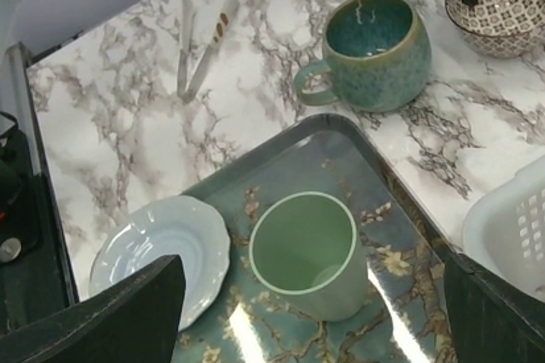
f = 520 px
<question>Would the dark teal handled mug have a bigger row number than the pale green cup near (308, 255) in an image array where row 0 is the top?</question>
<answer>No</answer>
<question>Looking at a transparency of this image from the side where it reads correctly, is the dark teal handled mug to the right or left?</question>
<answer>Right</answer>
<question>Gripper's trailing side when heading for the dark teal handled mug, camera view: left or right?</question>
<answer>Left</answer>
<question>If your eyes travel down the frame, which of the pale green cup or the dark teal handled mug is the final one they meet?</question>
<answer>The pale green cup</answer>
